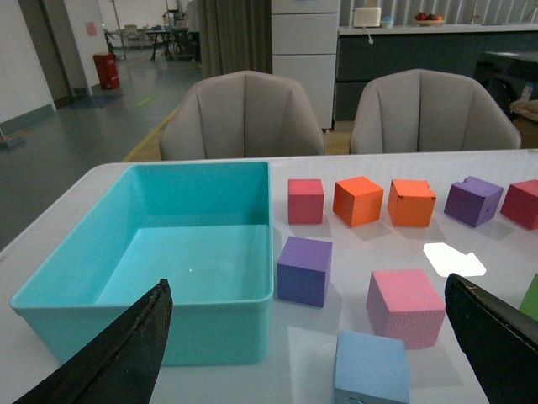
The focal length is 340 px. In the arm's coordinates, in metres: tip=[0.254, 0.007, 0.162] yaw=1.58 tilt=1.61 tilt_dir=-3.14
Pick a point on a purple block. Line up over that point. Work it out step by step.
Purple block: pixel (303, 269)
Where the gripper would land: below the image
Offset right in the image ≈ 0.036 m
Offset up in the image ≈ 0.233 m
Image right, in the arm's axes = (cos(yaw), sin(yaw)) = (cos(1.58), sin(1.58)) = (-0.009, 1.000)
Image up, in the arm's axes = (-sin(yaw), cos(yaw)) = (-1.000, -0.009)
Move = offset right · image right + offset up · image up = 0.036 · (-0.009, 1.000) + 0.233 · (-1.000, -0.009) = (-0.233, 0.034) m
New position = tip + move = (0.254, 0.007) + (-0.233, 0.034) = (0.021, 0.041) m
Distance to move = √((-0.233)² + 0.034²) = 0.235 m
Lined up before moving (within 0.02 m)? 0.235 ≥ 0.02, so no
